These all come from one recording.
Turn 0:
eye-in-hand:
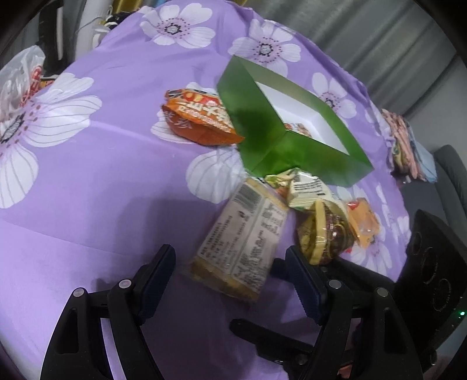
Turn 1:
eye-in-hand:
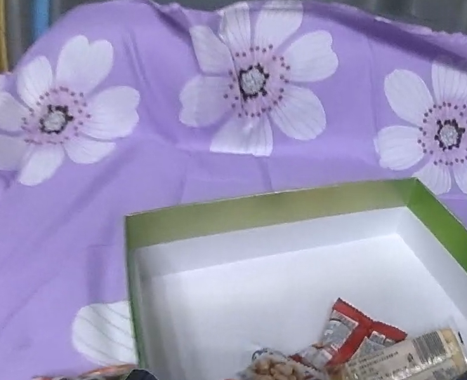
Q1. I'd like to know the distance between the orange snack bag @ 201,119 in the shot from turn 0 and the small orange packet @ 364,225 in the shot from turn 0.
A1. around 0.276 meters

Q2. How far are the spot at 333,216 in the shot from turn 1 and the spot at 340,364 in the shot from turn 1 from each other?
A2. around 0.151 meters

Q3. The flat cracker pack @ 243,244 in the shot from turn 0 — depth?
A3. around 0.130 meters

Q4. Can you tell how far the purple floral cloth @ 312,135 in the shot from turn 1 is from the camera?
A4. around 0.550 meters

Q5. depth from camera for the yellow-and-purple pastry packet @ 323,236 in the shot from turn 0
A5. around 0.141 meters

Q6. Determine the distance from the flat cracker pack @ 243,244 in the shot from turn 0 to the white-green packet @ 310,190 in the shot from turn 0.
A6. around 0.091 meters

